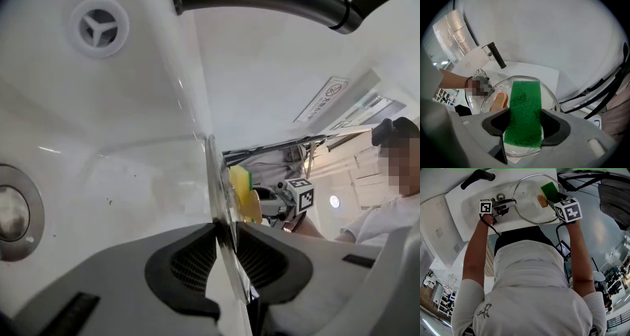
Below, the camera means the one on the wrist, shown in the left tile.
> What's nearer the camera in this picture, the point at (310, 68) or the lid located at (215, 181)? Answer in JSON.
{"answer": "lid located at (215, 181)"}
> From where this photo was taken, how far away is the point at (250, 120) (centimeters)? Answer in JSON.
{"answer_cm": 36.3}
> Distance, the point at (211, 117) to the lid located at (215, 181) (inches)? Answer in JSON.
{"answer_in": 9.6}
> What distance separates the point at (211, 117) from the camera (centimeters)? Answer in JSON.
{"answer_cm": 31.7}
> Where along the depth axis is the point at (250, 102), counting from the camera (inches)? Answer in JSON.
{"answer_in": 10.9}
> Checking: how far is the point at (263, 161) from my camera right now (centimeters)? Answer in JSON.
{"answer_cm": 77.1}
